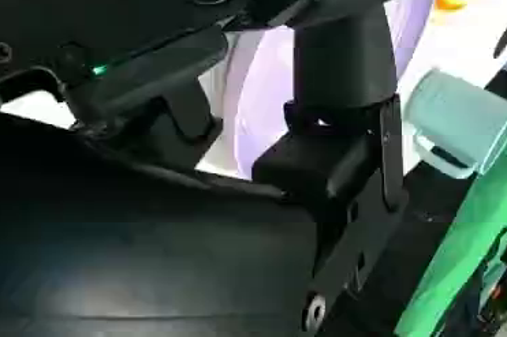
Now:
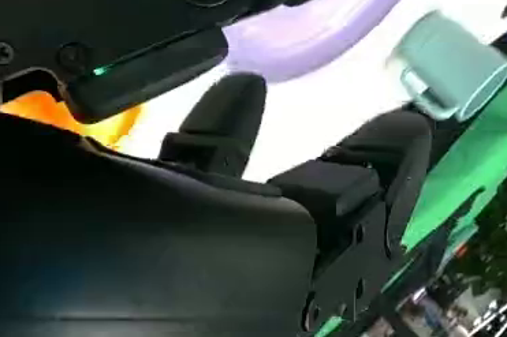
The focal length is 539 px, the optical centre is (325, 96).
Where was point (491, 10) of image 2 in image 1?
[483, 54]
